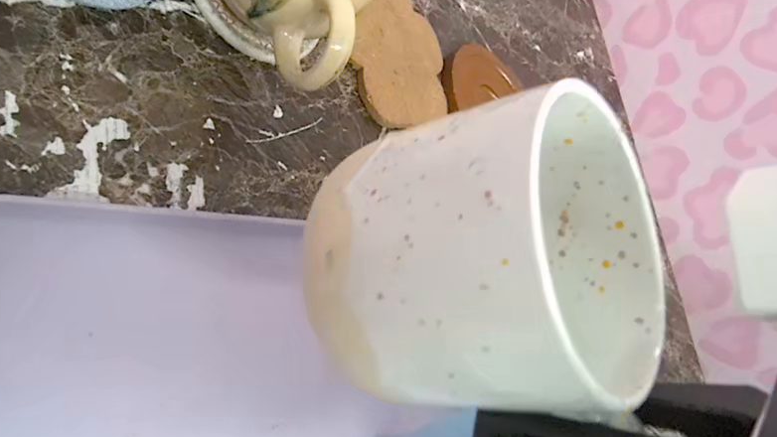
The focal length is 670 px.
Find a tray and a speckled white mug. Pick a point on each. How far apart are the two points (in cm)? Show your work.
Tray: at (120, 384), depth ≈ 28.7 cm
Speckled white mug: at (481, 270), depth ≈ 17.6 cm
Offset in the image plane ≈ 14.4 cm
Depth offset = 28.7 - 17.6 = 11.1 cm
Total distance = sqrt(offset in the image plane^2 + depth offset^2) = sqrt(14.4^2 + 11.1^2) = 18.2 cm
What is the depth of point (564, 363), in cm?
17.0
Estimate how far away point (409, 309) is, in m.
0.191
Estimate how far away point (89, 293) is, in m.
0.292
